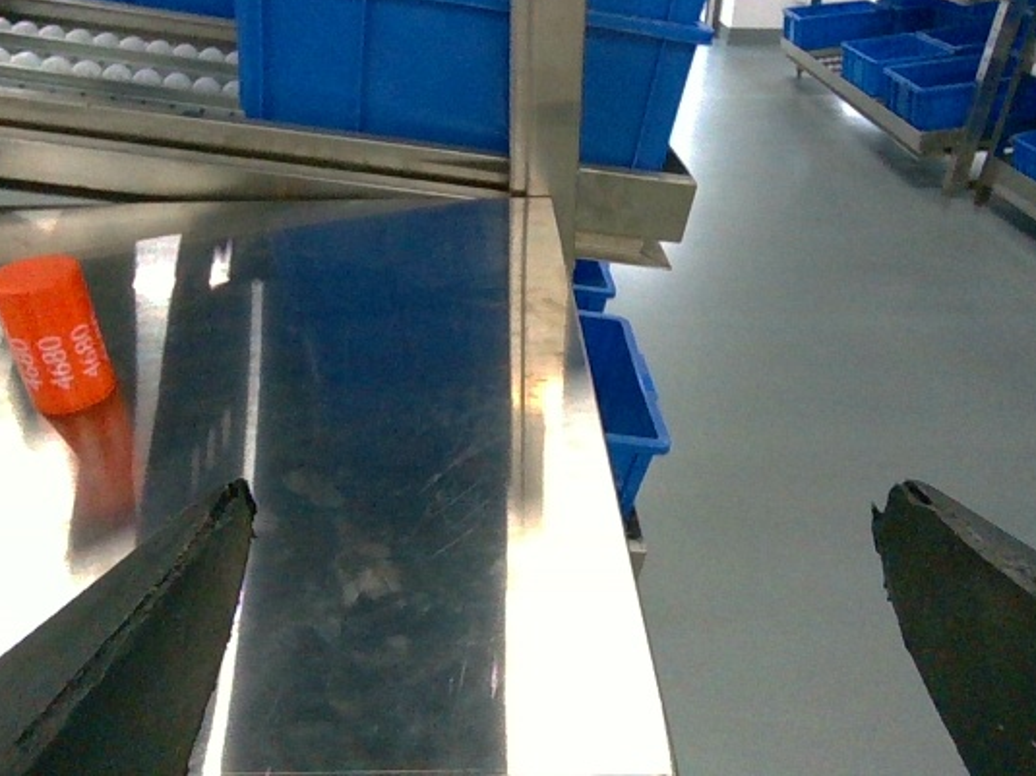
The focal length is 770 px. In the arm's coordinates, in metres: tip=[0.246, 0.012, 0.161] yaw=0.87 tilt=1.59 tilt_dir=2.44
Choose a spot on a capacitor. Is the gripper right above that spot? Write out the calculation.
Capacitor: pixel (53, 333)
Going straight down, the gripper lands: below the picture
Gap right in the picture ≈ -0.257 m
Gap up in the picture ≈ 0.292 m
Picture right, in the arm's axes = (cos(yaw), sin(yaw)) = (cos(0.87), sin(0.87)) = (0.645, 0.764)
Picture up, in the arm's axes = (-sin(yaw), cos(yaw)) = (-0.764, 0.645)
Move = gap right · picture right + gap up · picture up = -0.257 · (0.645, 0.764) + 0.292 · (-0.764, 0.645) = (-0.389, -0.008) m
New position = tip + move = (0.246, 0.012) + (-0.389, -0.008) = (-0.143, 0.004) m
Length of the move = √((-0.389)² + (-0.008)²) = 0.389 m
Lined up (within 0.02 m)? 0.389 ≥ 0.02, so no
